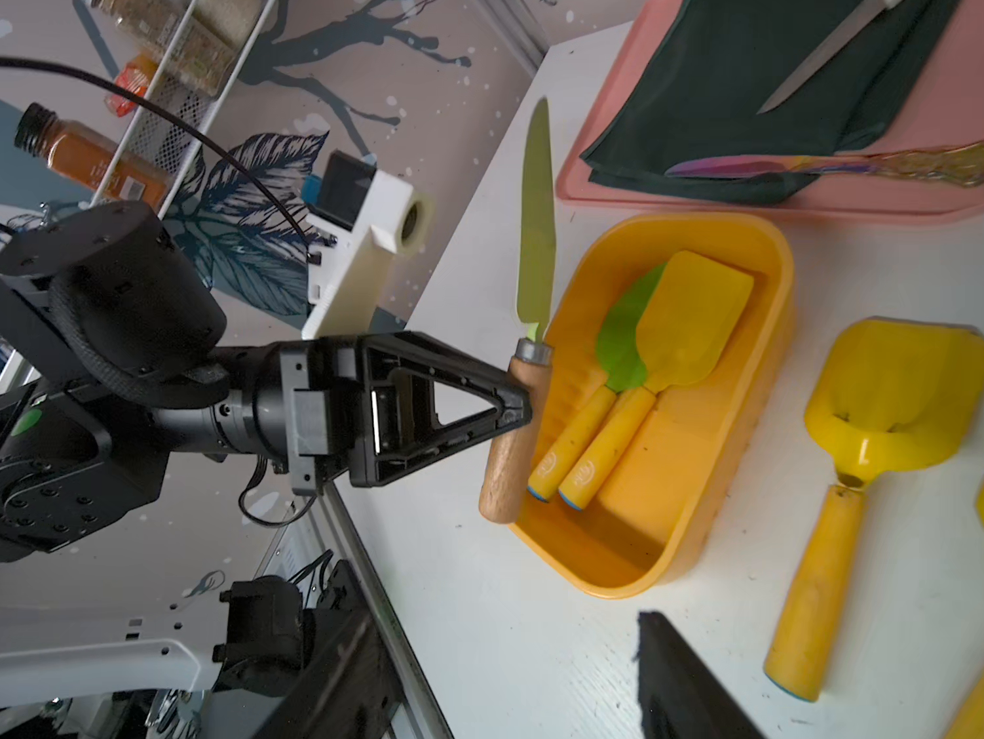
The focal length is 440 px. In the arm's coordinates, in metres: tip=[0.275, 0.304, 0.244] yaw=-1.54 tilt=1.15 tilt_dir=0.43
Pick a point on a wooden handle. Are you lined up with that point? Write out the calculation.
Wooden handle: at (803, 640)
Where the gripper would land, going straight down: (764, 657)
Gap right in the picture ~ 0.020 m
Gap up in the picture ~ 0.006 m
Picture right, in the arm's axes = (cos(yaw), sin(yaw)) = (cos(-1.54), sin(-1.54)) = (0.031, -1.000)
Picture up, in the arm's axes = (-sin(yaw), cos(yaw)) = (1.000, 0.031)
Move = gap right * picture right + gap up * picture up = 0.020 * (0.031, -1.000) + 0.006 * (1.000, 0.031) = (0.007, -0.020) m
Goal = tip + move = (0.275, 0.304) + (0.007, -0.020) = (0.282, 0.284) m
Distance to move = sqrt(0.007**2 + (-0.020)**2) = 0.021 m
Lined up (within 0.02 m)? 0.021 >= 0.02, so no
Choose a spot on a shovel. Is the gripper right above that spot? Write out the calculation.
Shovel: at (890, 408)
Where the gripper would land, going straight down: (764, 657)
Gap right in the picture ~ 0.090 m
Gap up in the picture ~ 0.104 m
Picture right, in the arm's axes = (cos(yaw), sin(yaw)) = (cos(-1.54), sin(-1.54)) = (0.031, -1.000)
Picture up, in the arm's axes = (-sin(yaw), cos(yaw)) = (1.000, 0.031)
Move = gap right * picture right + gap up * picture up = 0.090 * (0.031, -1.000) + 0.104 * (1.000, 0.031) = (0.107, -0.087) m
Goal = tip + move = (0.275, 0.304) + (0.107, -0.087) = (0.382, 0.217) m
Distance to move = sqrt(0.107**2 + (-0.087)**2) = 0.138 m
Lined up (within 0.02 m)? 0.138 >= 0.02, so no
